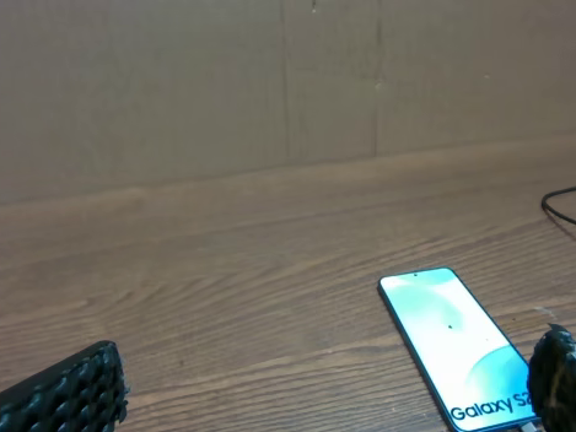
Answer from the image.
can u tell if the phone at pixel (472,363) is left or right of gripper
Right

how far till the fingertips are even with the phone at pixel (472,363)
Approx. 14cm

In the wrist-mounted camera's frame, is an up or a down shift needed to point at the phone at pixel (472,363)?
Down

